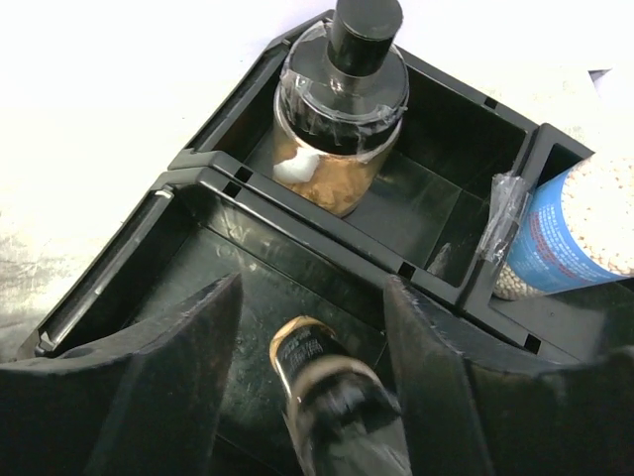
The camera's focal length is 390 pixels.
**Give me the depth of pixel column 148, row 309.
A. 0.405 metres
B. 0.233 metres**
B

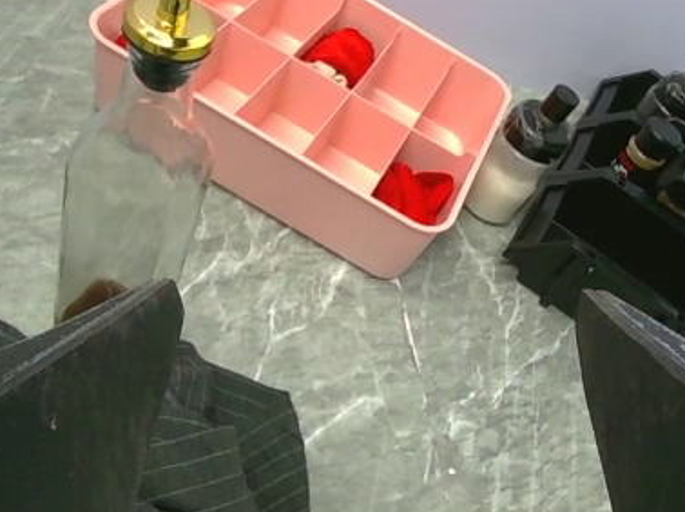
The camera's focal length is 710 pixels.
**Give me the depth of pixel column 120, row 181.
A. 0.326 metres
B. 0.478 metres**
A

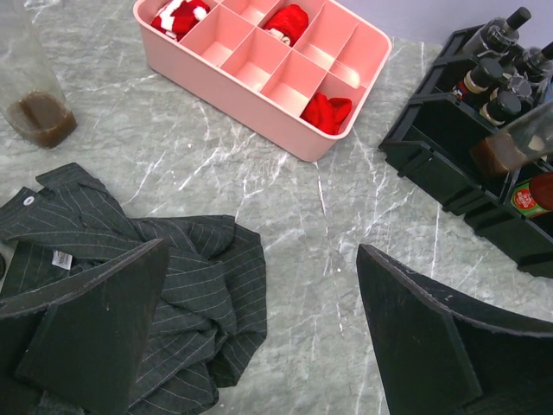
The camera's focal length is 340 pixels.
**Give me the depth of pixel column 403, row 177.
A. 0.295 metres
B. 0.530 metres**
B

